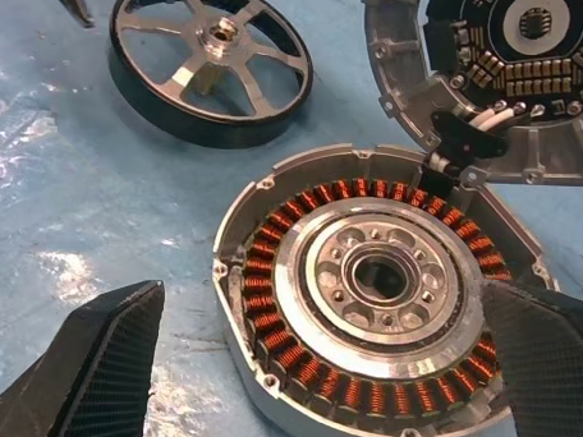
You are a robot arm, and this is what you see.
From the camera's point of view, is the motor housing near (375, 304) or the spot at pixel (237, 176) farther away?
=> spot at pixel (237, 176)
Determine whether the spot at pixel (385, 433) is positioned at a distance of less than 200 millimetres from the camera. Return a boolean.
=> true
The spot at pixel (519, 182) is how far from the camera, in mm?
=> 153
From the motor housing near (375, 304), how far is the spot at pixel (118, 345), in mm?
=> 85
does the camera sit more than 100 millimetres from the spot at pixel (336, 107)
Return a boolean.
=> true
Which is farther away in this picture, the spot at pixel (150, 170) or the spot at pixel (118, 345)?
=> spot at pixel (150, 170)
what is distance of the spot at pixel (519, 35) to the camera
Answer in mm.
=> 138
